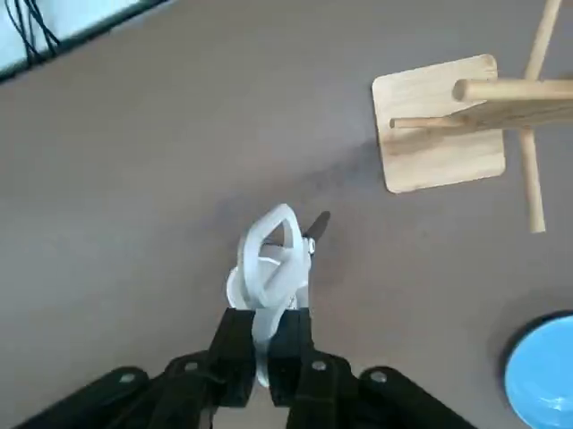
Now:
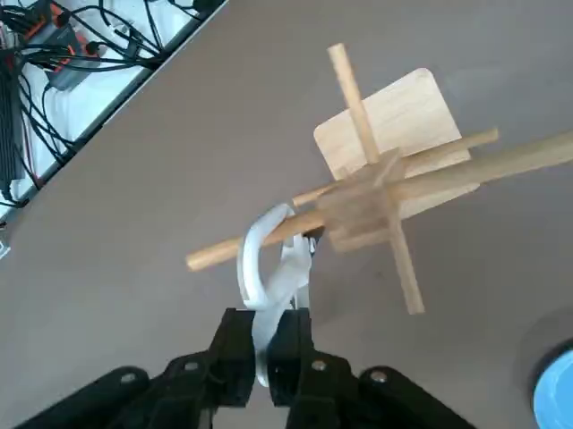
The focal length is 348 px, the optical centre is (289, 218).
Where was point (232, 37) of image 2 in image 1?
out of view
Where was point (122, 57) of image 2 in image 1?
out of view
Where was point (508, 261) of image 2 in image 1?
[508, 243]
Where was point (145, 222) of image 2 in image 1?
[141, 152]
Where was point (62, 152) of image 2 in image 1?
[38, 47]
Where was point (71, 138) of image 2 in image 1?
[57, 32]
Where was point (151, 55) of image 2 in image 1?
out of view
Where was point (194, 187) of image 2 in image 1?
[216, 123]
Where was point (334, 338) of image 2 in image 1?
[334, 302]
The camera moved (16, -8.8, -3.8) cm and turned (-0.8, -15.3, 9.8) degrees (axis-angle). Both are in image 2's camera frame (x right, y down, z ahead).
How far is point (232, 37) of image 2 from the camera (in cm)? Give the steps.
In image 1: out of view, so can't triangulate
Depth by eye: about 48.0 cm
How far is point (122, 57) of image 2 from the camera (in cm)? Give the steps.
In image 1: out of view, so can't triangulate
Depth by eye: about 55.0 cm
